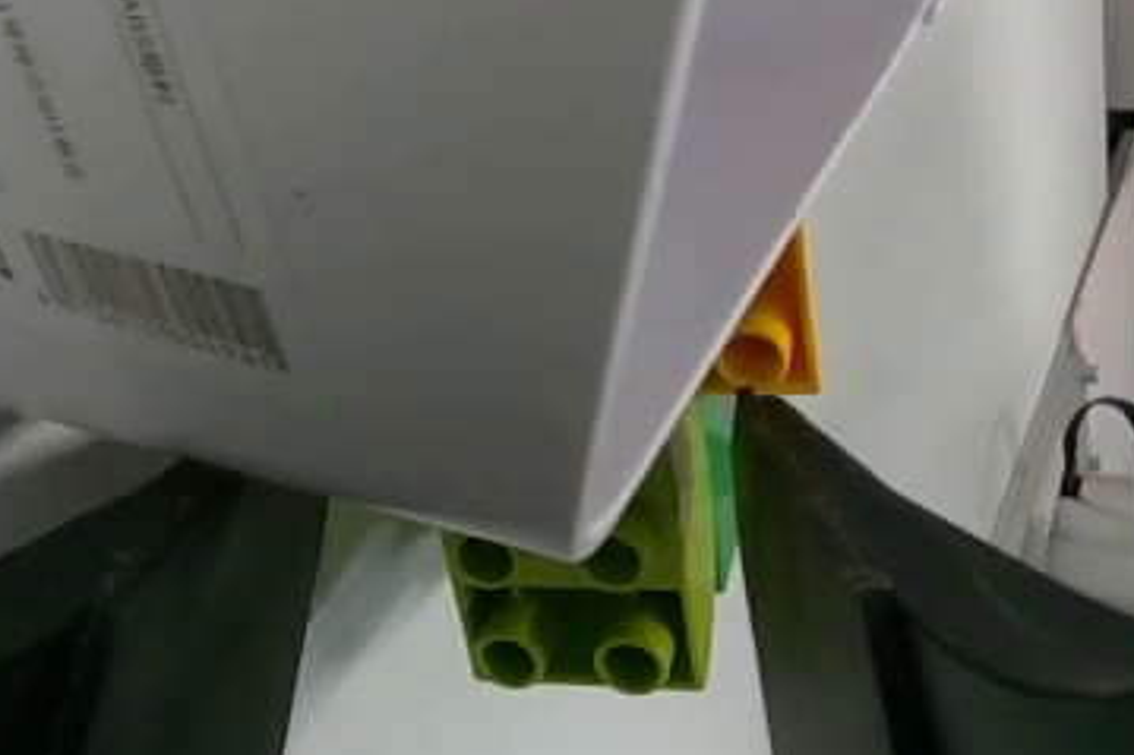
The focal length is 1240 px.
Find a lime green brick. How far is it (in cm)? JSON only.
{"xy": [620, 617], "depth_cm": 15.4}
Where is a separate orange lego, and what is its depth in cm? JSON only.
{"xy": [769, 355], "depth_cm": 15.4}
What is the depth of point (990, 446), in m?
0.509
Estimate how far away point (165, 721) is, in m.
0.094
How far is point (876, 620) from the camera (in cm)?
8.2
